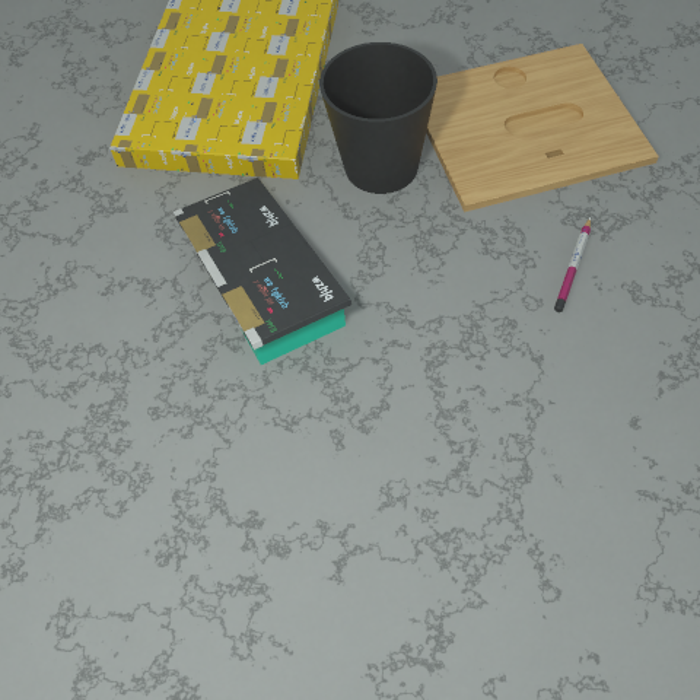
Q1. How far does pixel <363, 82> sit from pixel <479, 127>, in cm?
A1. About 11.2 centimeters

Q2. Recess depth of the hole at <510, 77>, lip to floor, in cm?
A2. About 0.5 centimeters

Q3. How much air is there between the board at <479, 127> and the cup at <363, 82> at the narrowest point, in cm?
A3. About 1.7 centimeters

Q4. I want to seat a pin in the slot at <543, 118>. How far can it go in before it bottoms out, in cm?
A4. About 0.7 centimeters

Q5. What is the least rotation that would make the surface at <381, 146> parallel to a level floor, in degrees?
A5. About 81°

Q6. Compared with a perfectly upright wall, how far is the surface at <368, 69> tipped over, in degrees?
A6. About 9°

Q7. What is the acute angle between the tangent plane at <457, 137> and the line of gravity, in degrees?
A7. About 90°

